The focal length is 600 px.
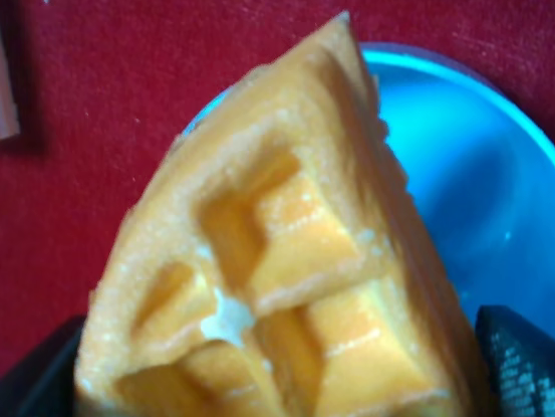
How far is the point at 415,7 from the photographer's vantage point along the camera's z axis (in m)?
0.184

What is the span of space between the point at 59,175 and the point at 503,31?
16.6 centimetres

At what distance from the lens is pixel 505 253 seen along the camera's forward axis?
19.5 centimetres

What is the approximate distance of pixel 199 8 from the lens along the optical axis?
199 millimetres

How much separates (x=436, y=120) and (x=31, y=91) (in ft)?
0.479

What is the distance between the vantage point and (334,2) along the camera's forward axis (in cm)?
18.9

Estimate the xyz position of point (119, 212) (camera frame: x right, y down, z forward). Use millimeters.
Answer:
(-62, 2, 236)

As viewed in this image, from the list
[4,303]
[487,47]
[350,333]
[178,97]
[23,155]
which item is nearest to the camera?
[350,333]

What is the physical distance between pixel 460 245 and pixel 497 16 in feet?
0.239

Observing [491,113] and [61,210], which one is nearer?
[491,113]

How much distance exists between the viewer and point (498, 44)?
182mm

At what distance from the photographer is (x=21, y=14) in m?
0.214

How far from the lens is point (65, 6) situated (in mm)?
209

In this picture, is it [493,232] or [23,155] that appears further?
[23,155]

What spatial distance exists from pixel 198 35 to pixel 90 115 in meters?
0.053

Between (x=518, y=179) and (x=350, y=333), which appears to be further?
(x=518, y=179)

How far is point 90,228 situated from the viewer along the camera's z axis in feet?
0.793

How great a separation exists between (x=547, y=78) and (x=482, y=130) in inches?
0.91

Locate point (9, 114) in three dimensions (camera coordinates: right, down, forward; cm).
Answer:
(-10.0, -3.5, 22.5)

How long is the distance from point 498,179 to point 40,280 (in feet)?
0.612

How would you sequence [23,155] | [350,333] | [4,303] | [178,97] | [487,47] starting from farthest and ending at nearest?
[4,303] → [23,155] → [178,97] → [487,47] → [350,333]

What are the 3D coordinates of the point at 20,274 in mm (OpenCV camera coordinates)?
(-110, 28, 259)

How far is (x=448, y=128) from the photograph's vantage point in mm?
191
